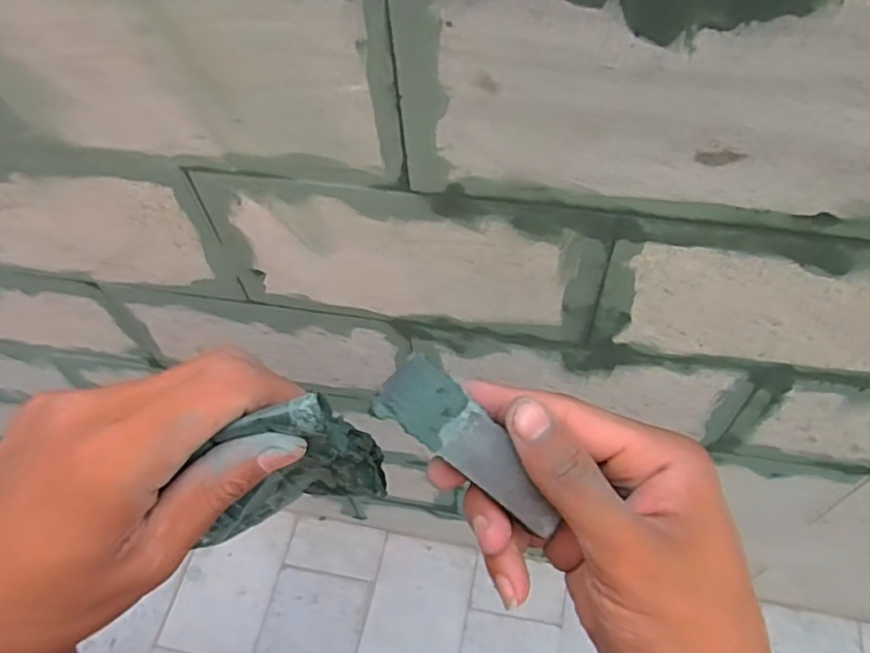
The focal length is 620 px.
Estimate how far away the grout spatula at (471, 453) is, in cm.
21.7
